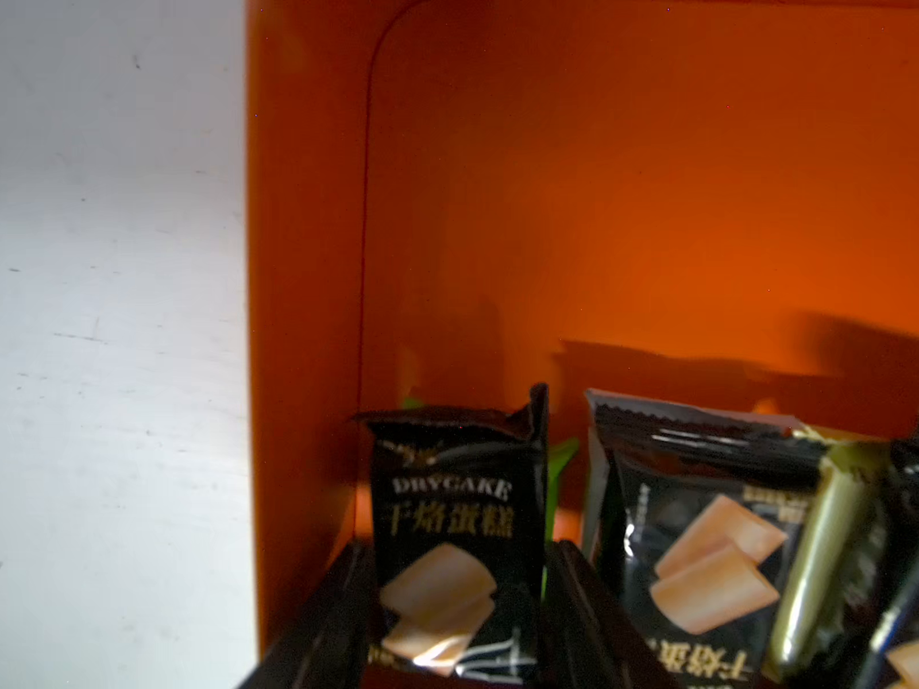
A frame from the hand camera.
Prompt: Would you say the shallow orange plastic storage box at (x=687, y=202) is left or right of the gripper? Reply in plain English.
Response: Right, no doubt.

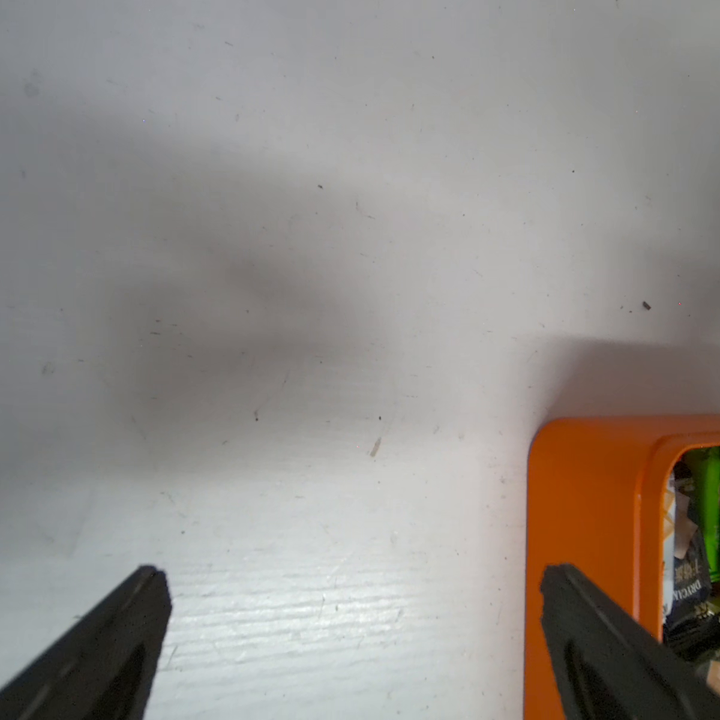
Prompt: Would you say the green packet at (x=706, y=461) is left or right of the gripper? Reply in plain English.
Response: Right, no doubt.

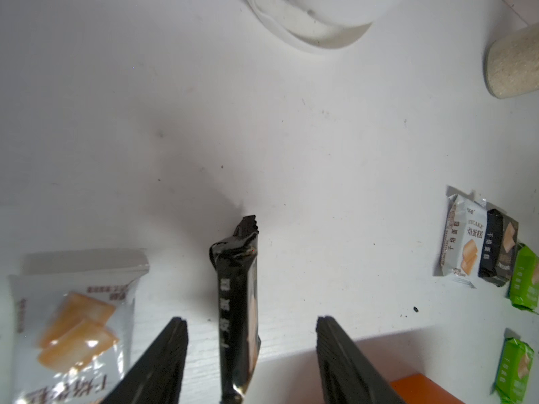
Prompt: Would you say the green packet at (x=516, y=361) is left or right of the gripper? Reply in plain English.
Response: Right, no doubt.

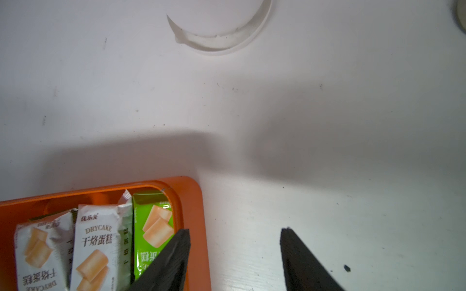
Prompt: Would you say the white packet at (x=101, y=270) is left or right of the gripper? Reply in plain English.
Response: Left, no doubt.

